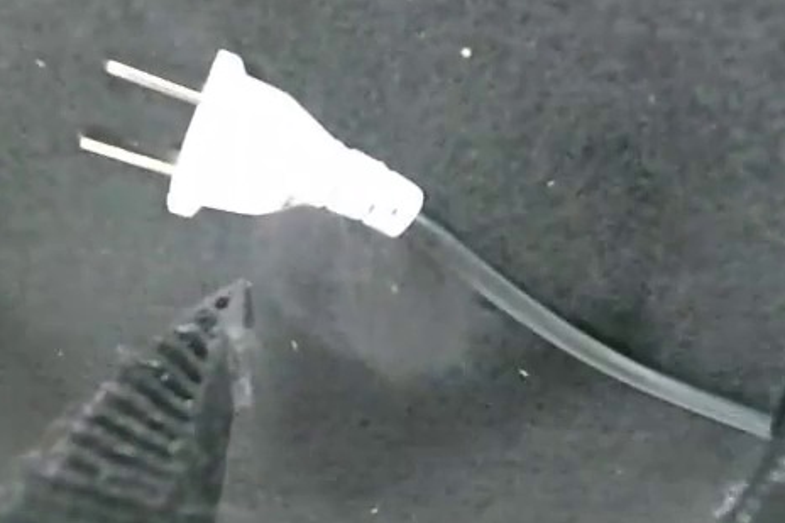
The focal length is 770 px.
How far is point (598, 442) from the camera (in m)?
0.154
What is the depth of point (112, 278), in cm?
13.7
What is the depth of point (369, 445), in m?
0.155
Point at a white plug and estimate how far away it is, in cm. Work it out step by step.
Location: (256, 154)
Edge pixels: (212, 209), (292, 97)
Span in pixels = sqrt((292 - 212)**2 + (209 - 97)**2) = 138 px
Physical span ~ 2.4 cm
Distance = focal length * physical span / span in pixels = 770 * 2.4 / 138 = 13.4 cm
